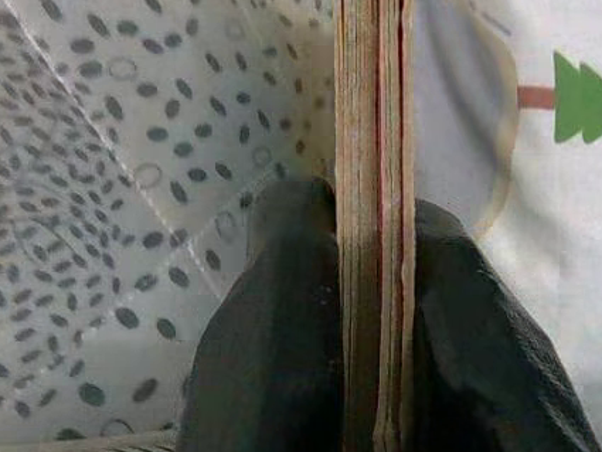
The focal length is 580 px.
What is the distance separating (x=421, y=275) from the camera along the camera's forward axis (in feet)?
0.223

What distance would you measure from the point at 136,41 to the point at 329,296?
0.160 metres

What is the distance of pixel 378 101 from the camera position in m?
0.072

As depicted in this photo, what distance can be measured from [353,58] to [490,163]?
0.213 m

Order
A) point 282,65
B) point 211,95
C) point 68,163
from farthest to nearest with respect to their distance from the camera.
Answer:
point 282,65
point 211,95
point 68,163

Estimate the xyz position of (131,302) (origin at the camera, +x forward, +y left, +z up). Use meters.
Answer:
(0.180, 0.052, -0.023)

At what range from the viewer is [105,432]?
0.170 meters

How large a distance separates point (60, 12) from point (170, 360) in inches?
4.52

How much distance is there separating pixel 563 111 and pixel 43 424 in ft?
0.758

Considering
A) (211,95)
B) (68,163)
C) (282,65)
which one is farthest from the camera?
(282,65)

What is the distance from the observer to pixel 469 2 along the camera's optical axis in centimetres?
28.8

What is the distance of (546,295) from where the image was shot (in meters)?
0.250

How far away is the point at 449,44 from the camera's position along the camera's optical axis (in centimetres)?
29.6

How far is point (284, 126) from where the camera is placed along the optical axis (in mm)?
240

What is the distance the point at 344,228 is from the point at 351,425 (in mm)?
24

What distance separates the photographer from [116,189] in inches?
7.13

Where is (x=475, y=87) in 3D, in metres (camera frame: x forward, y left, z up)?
(0.281, -0.087, 0.070)

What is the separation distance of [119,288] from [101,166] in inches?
1.49

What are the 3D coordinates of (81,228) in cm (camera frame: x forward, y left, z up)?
(17.2, 6.5, -0.1)

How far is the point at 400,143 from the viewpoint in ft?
0.233

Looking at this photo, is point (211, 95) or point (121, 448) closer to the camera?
point (121, 448)

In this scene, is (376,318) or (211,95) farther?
(211,95)

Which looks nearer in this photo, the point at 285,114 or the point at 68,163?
the point at 68,163
